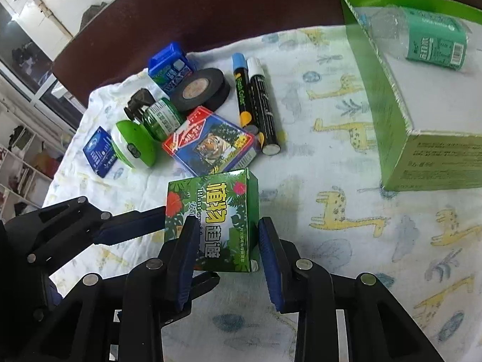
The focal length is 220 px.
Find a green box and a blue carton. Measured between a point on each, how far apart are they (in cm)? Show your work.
Green box: pixel (223, 200), depth ≈ 12.5 cm
Blue carton: pixel (170, 65), depth ≈ 25.2 cm
Offset across the image ≈ 16.5 cm
Depth offset = 25.2 − 12.5 = 12.7 cm
Straight-line distance = √(offset across the image² + depth offset²) = √(16.5² + 12.7²) = 20.8 cm
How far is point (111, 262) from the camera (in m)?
0.19
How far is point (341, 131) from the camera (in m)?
0.16
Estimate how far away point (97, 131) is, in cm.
32.7
